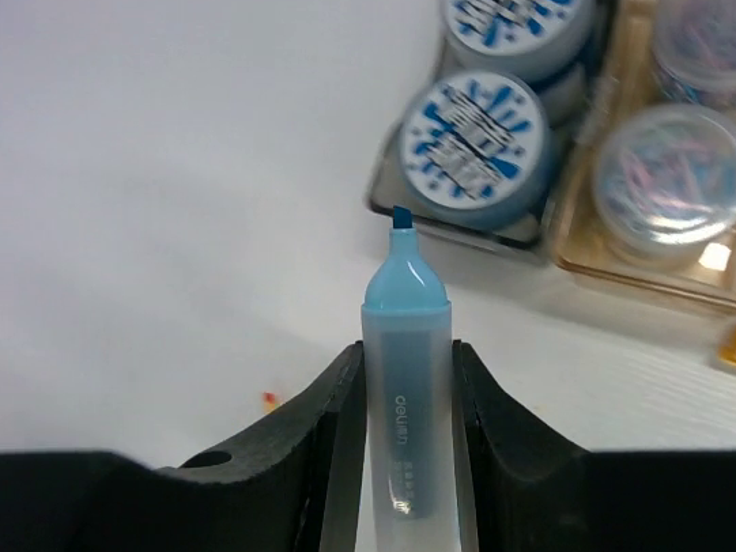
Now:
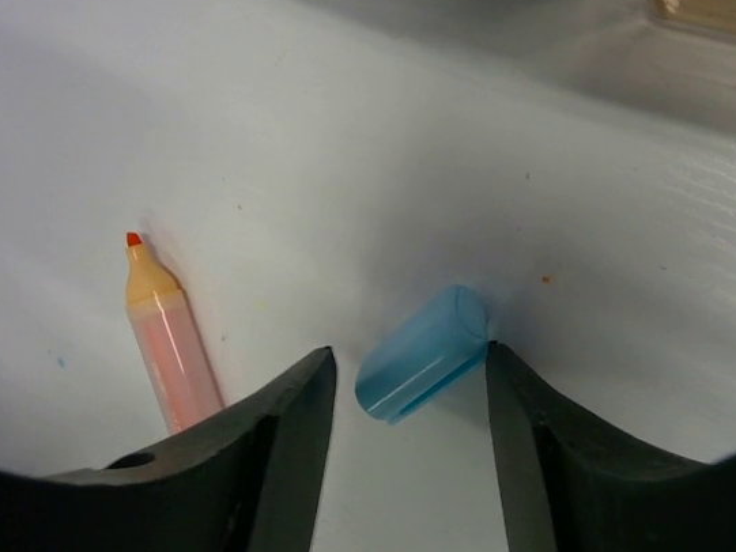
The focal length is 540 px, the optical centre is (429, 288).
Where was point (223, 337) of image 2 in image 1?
hidden
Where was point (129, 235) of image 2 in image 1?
[261, 400]
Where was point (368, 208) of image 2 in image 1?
hidden
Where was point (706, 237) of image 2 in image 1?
[614, 383]
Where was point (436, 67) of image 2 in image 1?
[469, 302]
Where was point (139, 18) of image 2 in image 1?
[283, 270]
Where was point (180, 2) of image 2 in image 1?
[313, 263]
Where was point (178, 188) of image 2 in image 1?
[298, 369]
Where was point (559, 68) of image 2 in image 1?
[534, 304]
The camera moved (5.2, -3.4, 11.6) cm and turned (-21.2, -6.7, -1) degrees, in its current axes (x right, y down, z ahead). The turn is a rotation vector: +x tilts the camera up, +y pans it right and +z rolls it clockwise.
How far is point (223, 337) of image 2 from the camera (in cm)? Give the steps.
Same point in image 1: hidden, so can't triangulate
Depth by eye ≈ 19.5 cm
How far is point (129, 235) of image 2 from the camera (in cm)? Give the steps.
Same point in image 1: (261, 400)
Lens distortion: small
Corrected for the turn = (261, 400) rotated by (21.2, 6.7, 1) degrees = (329, 195)
Disparity in x = 329 - 129 = 200 px
Pixels from centre = 329 - 429 = -100 px
Depth = (focal length · move right - pixels from centre · move ahead) / disparity = (540 · 5.2 - (-100) · 11.6) / 200 = (2808 - (-1160)) / 200 = 3968 / 200 = 19.8 cm
